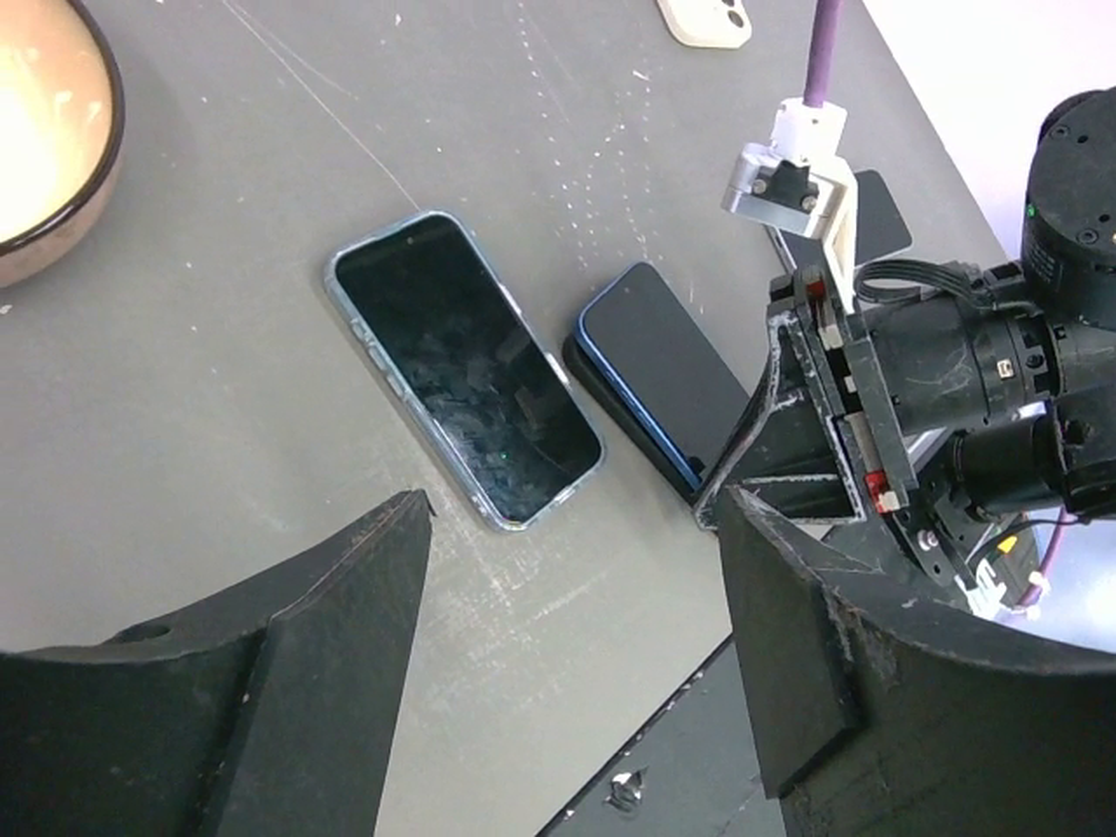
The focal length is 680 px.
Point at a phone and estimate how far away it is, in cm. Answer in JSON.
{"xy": [424, 304], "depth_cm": 31.4}
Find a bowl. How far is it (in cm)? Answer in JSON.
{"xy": [60, 77], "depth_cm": 22.9}
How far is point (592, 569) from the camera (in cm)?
33.3
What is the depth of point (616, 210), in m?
0.402
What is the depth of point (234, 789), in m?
0.068
